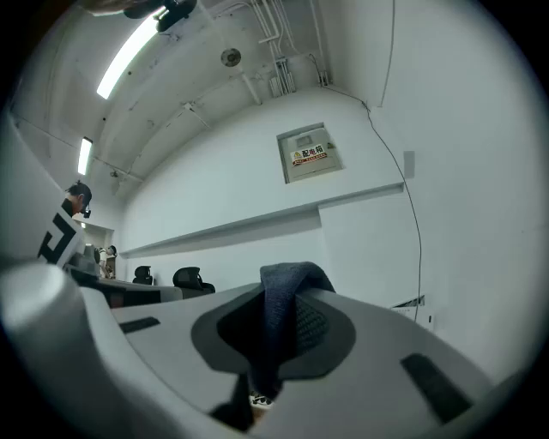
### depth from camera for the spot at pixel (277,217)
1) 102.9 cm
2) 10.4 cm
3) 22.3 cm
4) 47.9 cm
1

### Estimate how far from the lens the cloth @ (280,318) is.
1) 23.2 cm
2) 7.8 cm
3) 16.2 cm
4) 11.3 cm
2

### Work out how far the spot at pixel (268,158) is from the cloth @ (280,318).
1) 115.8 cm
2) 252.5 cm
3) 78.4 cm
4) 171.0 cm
1

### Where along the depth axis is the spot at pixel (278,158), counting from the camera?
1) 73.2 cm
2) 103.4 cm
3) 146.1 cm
2

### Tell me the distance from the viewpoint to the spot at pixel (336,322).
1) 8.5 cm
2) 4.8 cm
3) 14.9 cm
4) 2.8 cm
2

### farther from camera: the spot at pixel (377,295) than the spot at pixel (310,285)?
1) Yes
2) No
1

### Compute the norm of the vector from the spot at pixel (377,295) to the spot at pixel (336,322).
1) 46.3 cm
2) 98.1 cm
2

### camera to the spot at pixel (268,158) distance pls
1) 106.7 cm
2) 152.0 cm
1

